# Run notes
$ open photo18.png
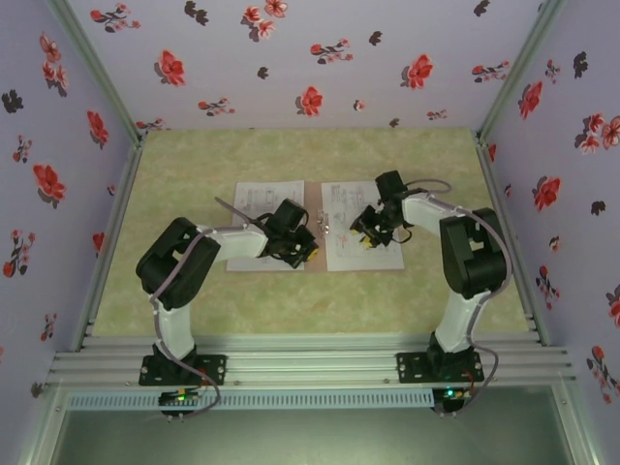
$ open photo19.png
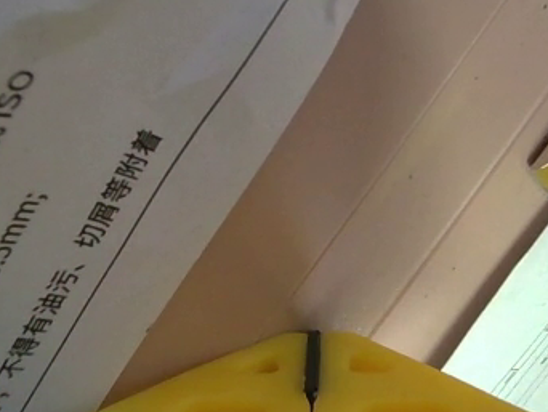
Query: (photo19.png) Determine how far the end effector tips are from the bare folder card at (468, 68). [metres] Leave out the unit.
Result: 0.045
